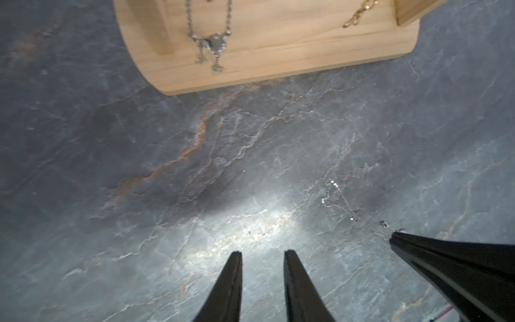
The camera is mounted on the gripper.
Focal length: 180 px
Q1. Going by the picture from the wrist, should the gripper shift up or shift down to point at the jewelry display stand seen at x=288, y=37?
A1. up

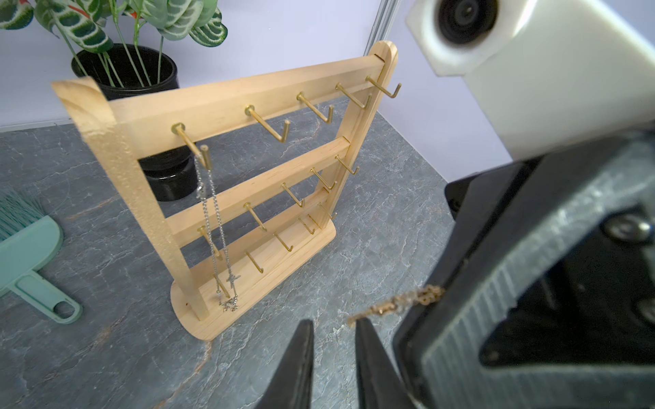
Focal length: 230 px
Q2. Going by the picture from the wrist, should the gripper shift up or shift down to point at the brass hook seen at x=251, y=112?
A2. up

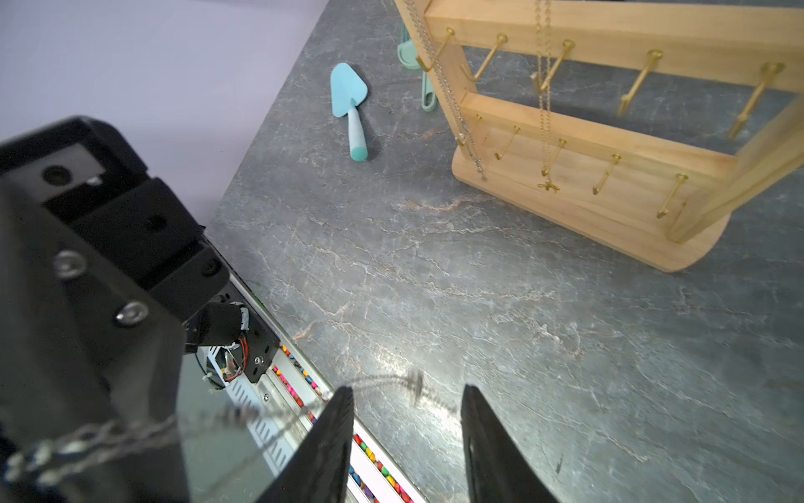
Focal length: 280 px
Q3. Going by the picture from the wrist, should the gripper shift up or shift down to point at the free gold hook seen at x=501, y=35?
A3. up

